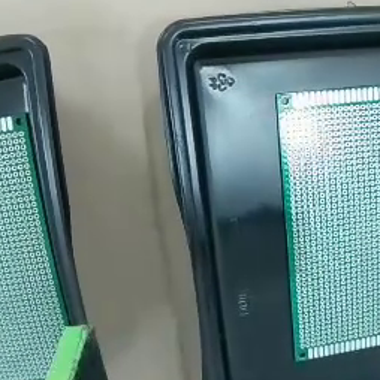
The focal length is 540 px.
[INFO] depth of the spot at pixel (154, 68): 20.5 centimeters
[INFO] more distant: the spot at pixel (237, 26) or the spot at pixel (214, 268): the spot at pixel (214, 268)
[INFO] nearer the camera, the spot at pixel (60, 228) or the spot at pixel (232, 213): the spot at pixel (60, 228)
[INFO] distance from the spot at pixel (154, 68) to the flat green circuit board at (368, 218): 11.0 centimeters
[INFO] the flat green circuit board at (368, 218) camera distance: 22.4 centimeters
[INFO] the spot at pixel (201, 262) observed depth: 19.9 centimeters
